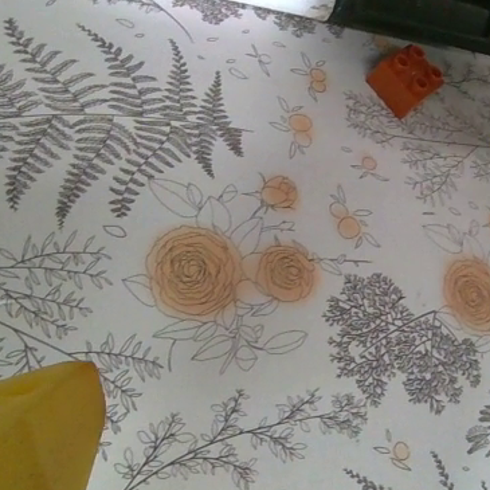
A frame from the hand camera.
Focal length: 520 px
Operator: Which horizontal direction must the black bin seen at (x=424, y=14) itself travel to be centred in the picture?
Robot: Left
Operator: In the photo, does the loose orange brick seen at (x=408, y=81) need to be moved right or left to come in line with the stationary gripper?
Robot: Left
Operator: Would a 10 cm advance of the gripper leave its fingertips short of the spot where they're even with the loose orange brick seen at (x=408, y=81)?
Robot: Yep
